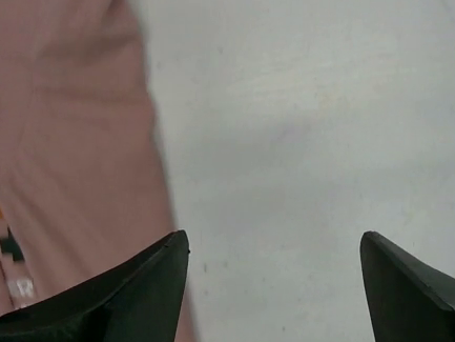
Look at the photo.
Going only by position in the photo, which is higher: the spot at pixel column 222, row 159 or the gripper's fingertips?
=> The spot at pixel column 222, row 159 is higher in the photo.
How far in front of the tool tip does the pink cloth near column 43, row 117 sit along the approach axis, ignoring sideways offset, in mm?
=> 137 millimeters in the pointing direction.
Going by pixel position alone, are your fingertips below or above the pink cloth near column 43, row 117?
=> The fingertips appear below the pink cloth near column 43, row 117 in the image.
